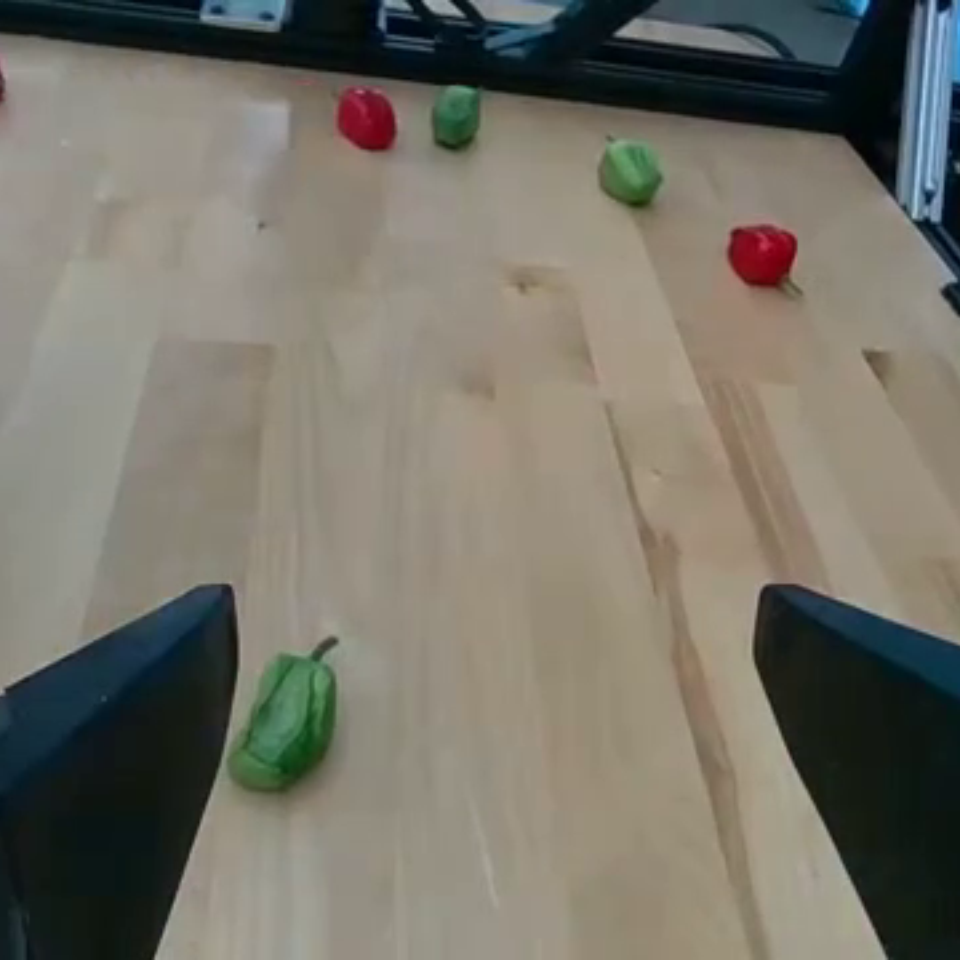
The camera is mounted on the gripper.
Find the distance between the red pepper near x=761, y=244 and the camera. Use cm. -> about 44.0 centimetres
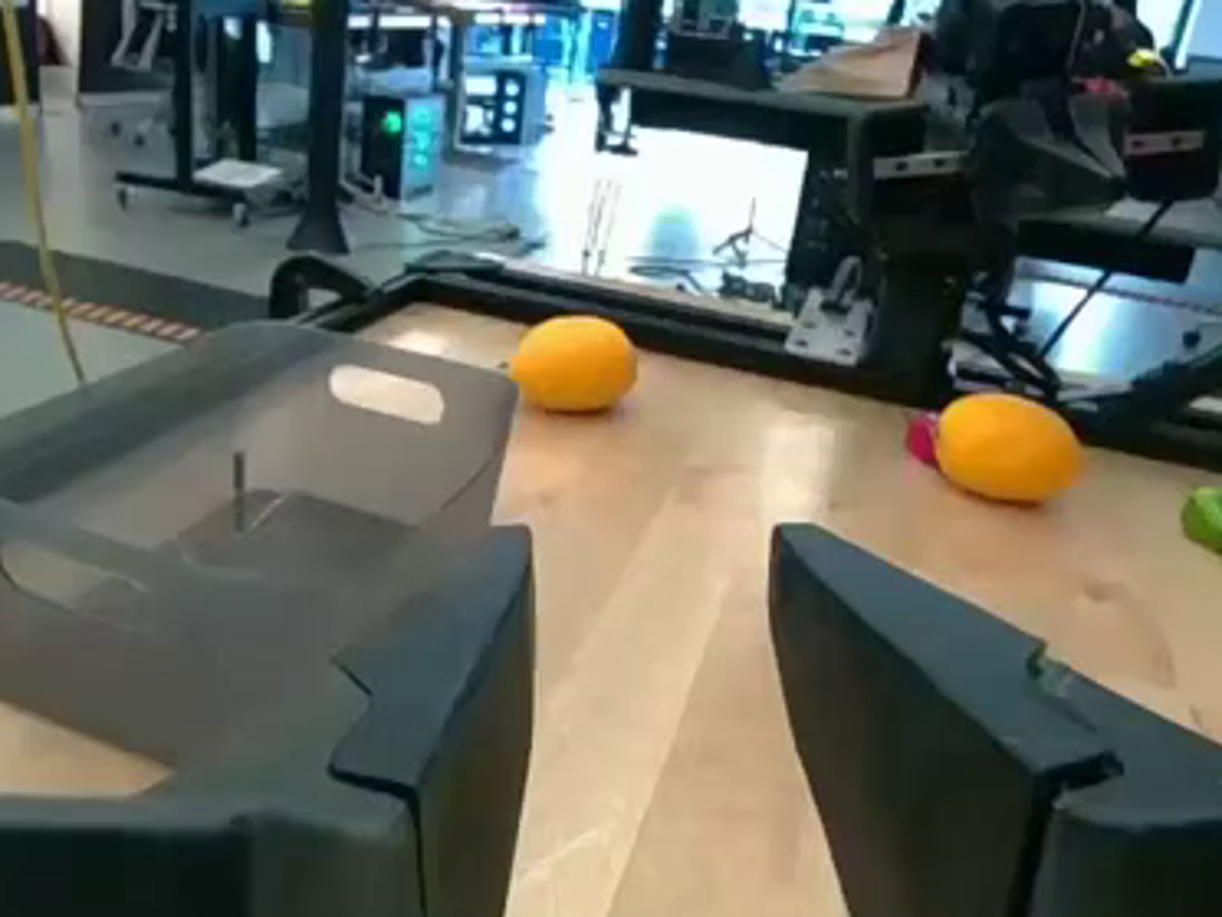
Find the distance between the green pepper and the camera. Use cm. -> about 55.6 centimetres
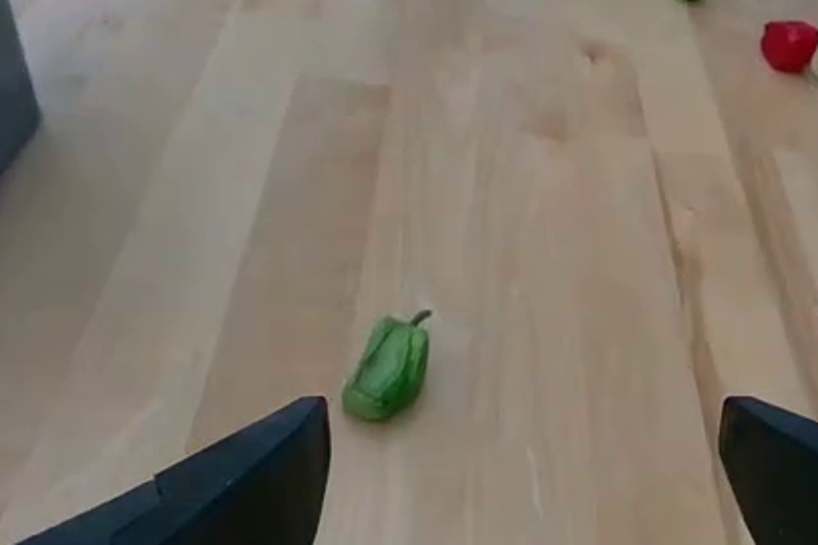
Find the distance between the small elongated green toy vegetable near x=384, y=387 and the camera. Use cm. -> about 21.8 centimetres
